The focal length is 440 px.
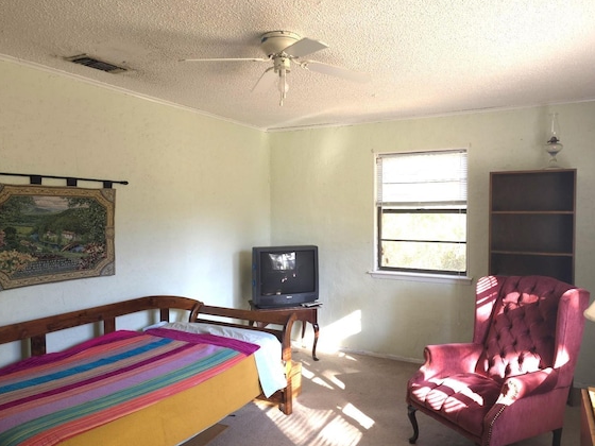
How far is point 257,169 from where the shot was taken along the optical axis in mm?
4979

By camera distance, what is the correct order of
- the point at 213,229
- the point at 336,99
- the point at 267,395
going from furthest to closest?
1. the point at 213,229
2. the point at 336,99
3. the point at 267,395

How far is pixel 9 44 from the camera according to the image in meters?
2.55

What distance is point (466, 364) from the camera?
2.98 metres

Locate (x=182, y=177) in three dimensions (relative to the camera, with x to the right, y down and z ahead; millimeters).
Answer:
(-1042, -409, 4019)

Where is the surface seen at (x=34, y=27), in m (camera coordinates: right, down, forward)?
(-1.35, -1.01, 2.31)

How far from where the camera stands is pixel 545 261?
3.68 metres

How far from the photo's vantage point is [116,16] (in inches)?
85.5

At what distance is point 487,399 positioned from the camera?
99.6 inches

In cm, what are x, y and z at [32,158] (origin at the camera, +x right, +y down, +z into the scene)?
(-172, -42, 290)

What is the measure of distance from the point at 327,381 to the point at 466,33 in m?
2.94

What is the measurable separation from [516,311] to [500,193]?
126cm

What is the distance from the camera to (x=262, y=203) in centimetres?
507

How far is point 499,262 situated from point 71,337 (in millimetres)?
3488

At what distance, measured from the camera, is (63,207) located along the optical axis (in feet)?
10.1

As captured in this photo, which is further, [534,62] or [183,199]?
[183,199]

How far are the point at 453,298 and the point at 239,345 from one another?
7.03ft

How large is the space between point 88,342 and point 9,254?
0.78 m

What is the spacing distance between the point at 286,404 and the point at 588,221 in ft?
9.41

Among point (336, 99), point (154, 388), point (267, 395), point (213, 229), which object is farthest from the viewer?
point (213, 229)

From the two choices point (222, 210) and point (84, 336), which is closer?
point (84, 336)

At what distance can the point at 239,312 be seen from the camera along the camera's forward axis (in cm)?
355

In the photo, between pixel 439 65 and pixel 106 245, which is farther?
pixel 106 245
